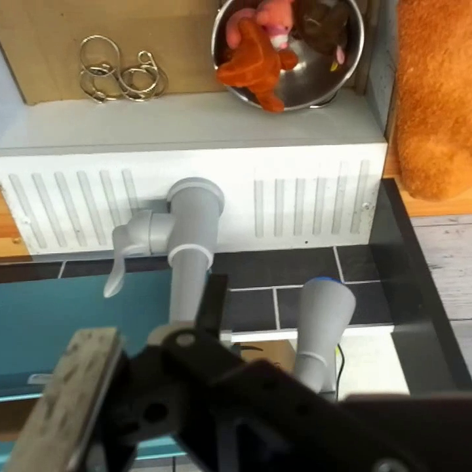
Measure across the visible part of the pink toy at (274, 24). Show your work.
True size: about 2.7 cm
Endpoints: (259, 24), (293, 24)
Size in the image = 293 - 259 = 34 px
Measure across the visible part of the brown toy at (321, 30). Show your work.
True size: about 4.0 cm
Endpoints: (295, 29), (346, 32)
Size in the image = sqrt((346 - 295)^2 + (32 - 29)^2) = 51 px
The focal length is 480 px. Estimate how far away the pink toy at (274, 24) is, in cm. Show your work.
Distance = focal length * true size / size in the image = 480 * 2.7 / 34 = 38.1 cm
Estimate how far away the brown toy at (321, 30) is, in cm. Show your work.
Distance = focal length * true size / size in the image = 480 * 4.0 / 51 = 37.6 cm
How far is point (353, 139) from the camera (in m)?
0.406
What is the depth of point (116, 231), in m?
0.380
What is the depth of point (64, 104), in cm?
44.7
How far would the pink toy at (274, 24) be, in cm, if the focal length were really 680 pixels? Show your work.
Distance = focal length * true size / size in the image = 680 * 2.7 / 34 = 54.0 cm
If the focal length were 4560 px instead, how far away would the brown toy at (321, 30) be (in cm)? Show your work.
Distance = focal length * true size / size in the image = 4560 * 4.0 / 51 = 357.6 cm
